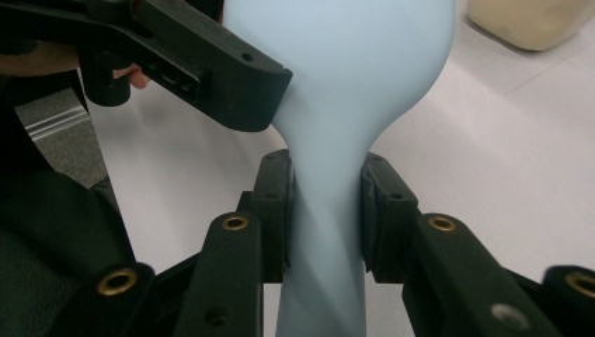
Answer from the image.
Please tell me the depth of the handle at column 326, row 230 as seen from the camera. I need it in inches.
3.6
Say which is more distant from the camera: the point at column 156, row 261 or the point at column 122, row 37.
point at column 156, row 261
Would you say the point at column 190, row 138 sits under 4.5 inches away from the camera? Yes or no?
no
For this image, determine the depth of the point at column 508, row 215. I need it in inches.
6.9
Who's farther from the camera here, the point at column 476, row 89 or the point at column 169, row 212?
point at column 476, row 89
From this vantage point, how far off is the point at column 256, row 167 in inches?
7.8
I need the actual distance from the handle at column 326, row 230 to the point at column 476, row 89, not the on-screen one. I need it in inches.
8.0
